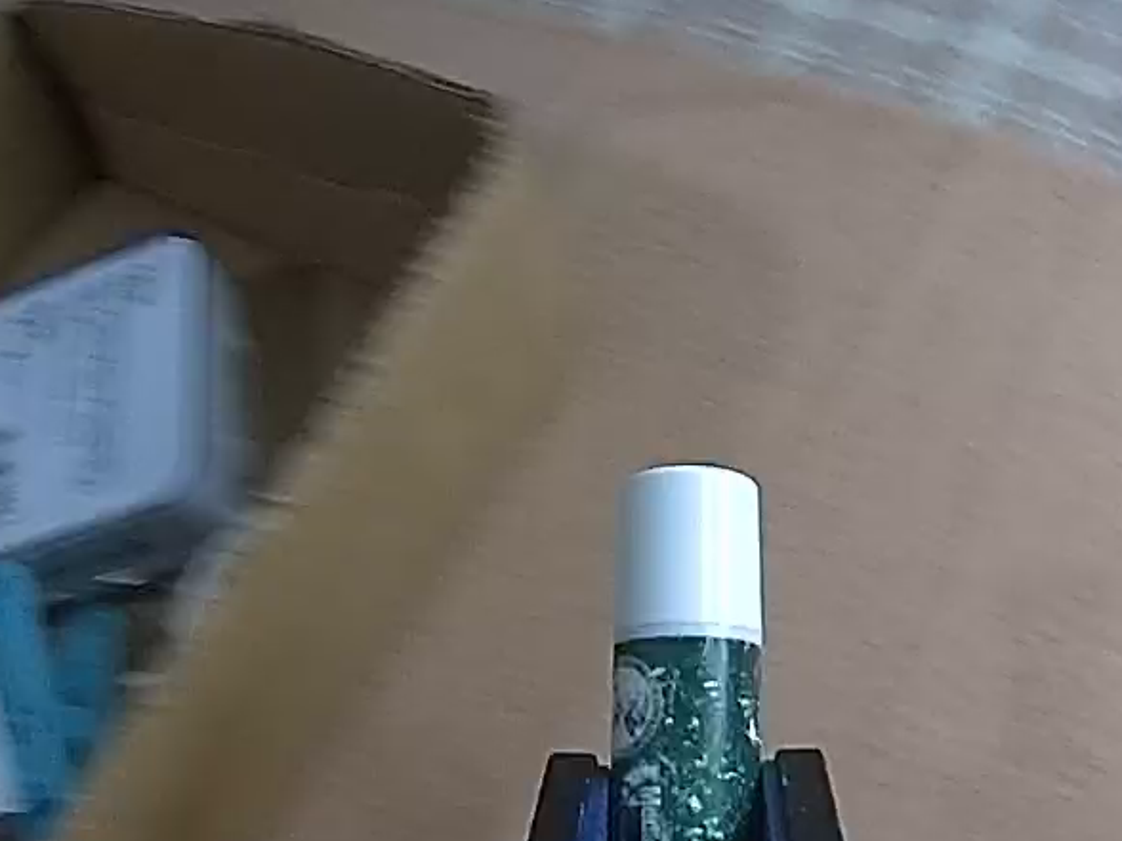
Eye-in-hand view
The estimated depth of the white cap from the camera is 12.4 centimetres.
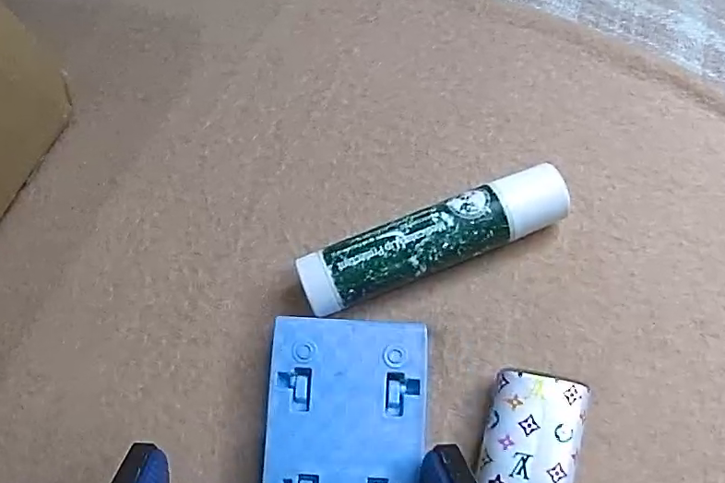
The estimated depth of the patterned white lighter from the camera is 11.1 centimetres.
